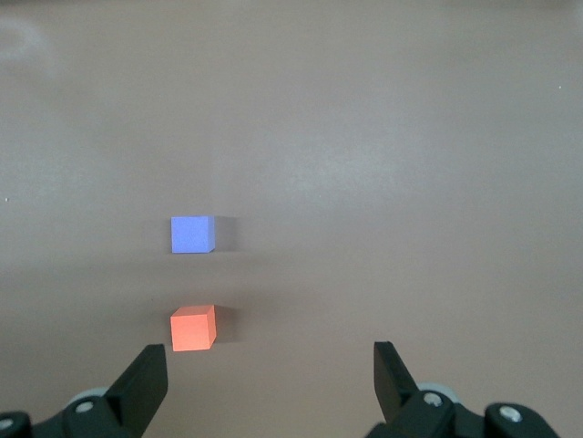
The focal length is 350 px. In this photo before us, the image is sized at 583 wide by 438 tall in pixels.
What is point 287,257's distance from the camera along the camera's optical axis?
65.1cm

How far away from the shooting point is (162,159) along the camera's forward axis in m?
0.636

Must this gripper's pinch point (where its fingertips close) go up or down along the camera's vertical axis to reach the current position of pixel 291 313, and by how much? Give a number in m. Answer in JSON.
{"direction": "down", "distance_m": 0.113}

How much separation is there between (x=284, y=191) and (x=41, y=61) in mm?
491

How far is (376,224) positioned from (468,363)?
32.4 cm

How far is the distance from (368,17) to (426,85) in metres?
0.161

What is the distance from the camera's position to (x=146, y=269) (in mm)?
646

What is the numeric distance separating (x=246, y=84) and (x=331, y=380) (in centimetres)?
57.1

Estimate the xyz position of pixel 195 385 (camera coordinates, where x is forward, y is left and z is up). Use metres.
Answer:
(0.661, 0.186, -0.311)

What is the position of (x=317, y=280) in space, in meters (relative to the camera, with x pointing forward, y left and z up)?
(0.655, -0.044, -0.111)

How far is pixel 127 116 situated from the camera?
63.1 centimetres

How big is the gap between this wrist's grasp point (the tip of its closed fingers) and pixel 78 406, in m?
0.081

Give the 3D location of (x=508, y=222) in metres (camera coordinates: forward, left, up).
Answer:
(0.657, -0.404, -0.003)

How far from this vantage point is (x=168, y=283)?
2.127 feet

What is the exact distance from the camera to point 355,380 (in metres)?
0.667

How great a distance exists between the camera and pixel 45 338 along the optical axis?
0.648 m

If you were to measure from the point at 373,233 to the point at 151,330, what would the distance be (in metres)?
0.449

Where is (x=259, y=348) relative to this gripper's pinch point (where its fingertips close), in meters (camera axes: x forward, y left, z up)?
(0.496, 0.054, -0.179)

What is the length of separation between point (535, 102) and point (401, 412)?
29.00 inches

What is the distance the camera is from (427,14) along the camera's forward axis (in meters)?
0.633

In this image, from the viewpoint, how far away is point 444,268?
659mm

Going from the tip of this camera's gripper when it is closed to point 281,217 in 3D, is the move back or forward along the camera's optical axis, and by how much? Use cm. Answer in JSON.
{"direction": "forward", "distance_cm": 48.3}
